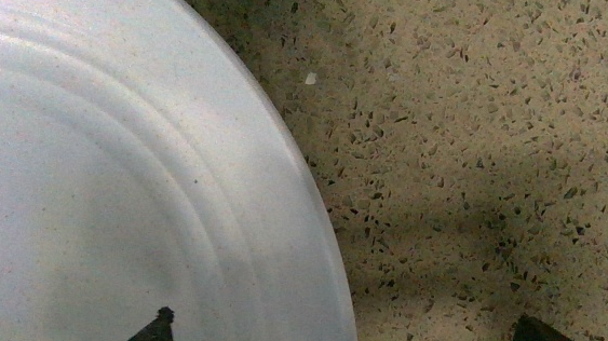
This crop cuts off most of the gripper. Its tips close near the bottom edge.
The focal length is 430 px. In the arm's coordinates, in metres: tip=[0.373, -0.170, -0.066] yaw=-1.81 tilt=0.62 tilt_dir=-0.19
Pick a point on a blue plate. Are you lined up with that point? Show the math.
Blue plate: at (99, 183)
Going straight down, the gripper lands at: (337, 329)
Offset right in the image ~ -0.062 m
Offset up in the image ~ 0.036 m
Image right, in the arm's axes = (cos(yaw), sin(yaw)) = (cos(-1.81), sin(-1.81)) = (-0.237, -0.972)
Image up, in the arm's axes = (-sin(yaw), cos(yaw)) = (0.972, -0.237)
Move = offset right * image right + offset up * image up = -0.062 * (-0.237, -0.972) + 0.036 * (0.972, -0.237) = (0.050, 0.052) m
New position = tip + move = (0.373, -0.170) + (0.050, 0.052) = (0.423, -0.118) m
Distance to move = sqrt(0.050**2 + 0.052**2) = 0.072 m
Lined up (within 0.02 m)? 0.072 >= 0.02, so no
